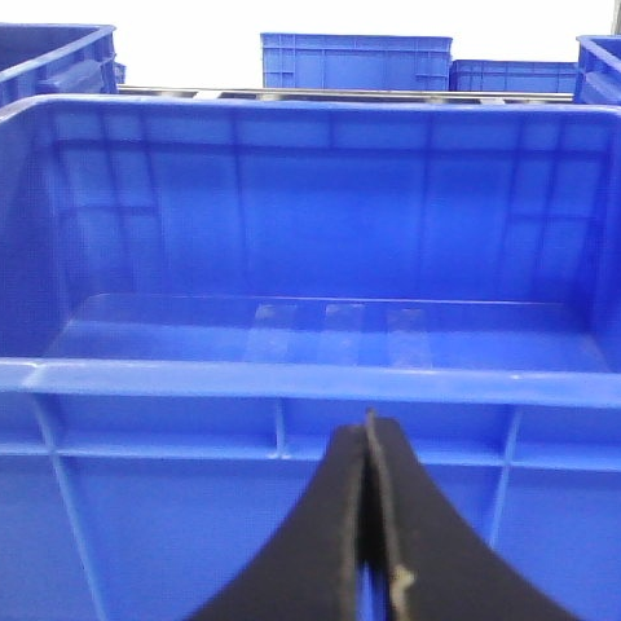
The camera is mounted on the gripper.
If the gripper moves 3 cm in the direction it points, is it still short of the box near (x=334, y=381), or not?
Yes
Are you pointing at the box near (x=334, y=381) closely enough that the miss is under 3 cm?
Yes
